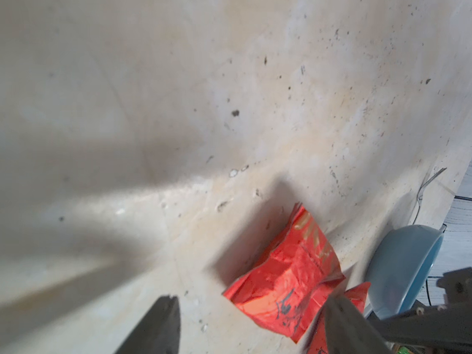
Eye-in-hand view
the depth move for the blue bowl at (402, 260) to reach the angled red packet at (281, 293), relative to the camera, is closer
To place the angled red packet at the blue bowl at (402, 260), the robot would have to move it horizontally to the right in the image.
